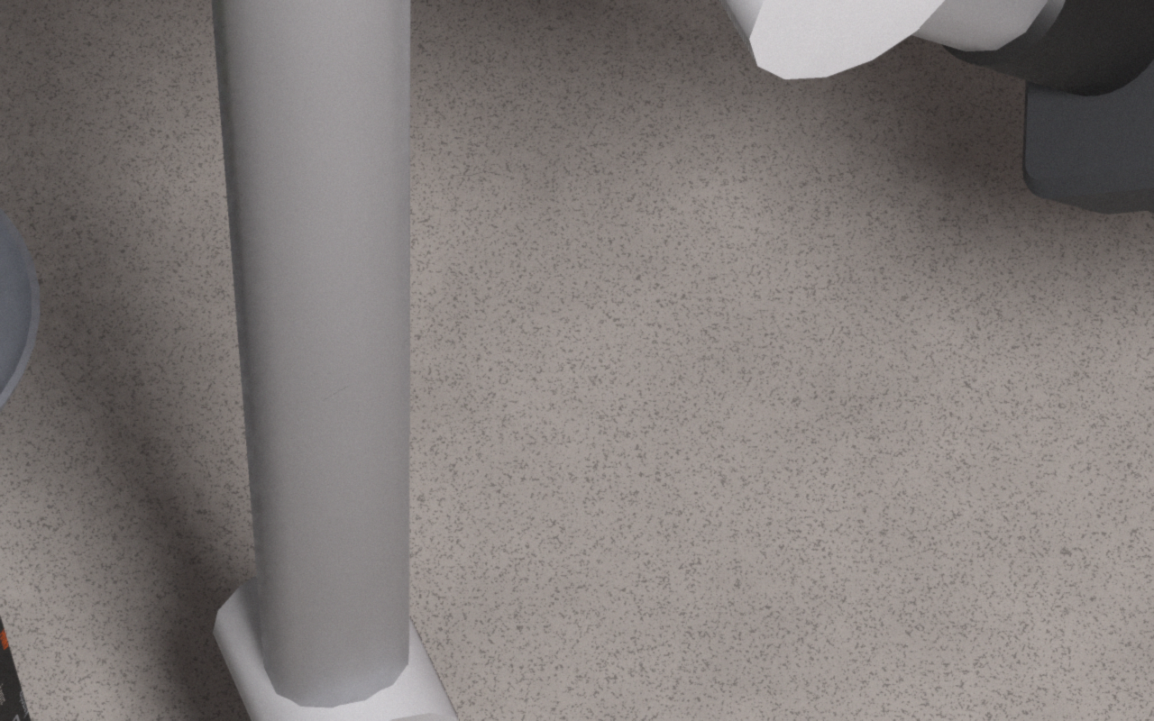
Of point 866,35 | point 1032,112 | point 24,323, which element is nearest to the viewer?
point 866,35

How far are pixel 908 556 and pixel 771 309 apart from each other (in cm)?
11.2

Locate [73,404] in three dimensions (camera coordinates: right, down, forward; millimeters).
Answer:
(-181, 16, 1226)

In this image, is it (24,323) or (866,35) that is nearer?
(866,35)

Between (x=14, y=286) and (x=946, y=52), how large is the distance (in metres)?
0.367

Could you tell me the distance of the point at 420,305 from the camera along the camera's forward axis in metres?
1.250

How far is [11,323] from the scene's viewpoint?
122.2 cm

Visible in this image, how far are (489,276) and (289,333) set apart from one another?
0.473 m

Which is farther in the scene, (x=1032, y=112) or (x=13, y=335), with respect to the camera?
(x=13, y=335)

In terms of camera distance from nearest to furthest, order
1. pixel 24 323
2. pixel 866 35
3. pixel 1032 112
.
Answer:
pixel 866 35 < pixel 1032 112 < pixel 24 323

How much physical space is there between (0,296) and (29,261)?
2.4cm

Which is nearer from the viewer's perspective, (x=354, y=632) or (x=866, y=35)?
(x=866, y=35)

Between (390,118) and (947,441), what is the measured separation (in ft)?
1.744

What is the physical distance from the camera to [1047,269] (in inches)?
49.66

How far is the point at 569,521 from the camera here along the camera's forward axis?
120.4cm

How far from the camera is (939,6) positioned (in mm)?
801

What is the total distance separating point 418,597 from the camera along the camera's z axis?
1.187 meters

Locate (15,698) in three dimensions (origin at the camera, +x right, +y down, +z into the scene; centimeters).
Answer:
(-18.3, 11.0, 110.9)

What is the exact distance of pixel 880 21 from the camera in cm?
78.3

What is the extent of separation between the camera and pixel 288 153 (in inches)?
28.50

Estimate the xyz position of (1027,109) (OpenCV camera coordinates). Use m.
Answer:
(0.117, -0.065, 0.882)

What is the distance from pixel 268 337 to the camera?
2.598ft

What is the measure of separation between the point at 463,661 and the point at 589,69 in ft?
0.841
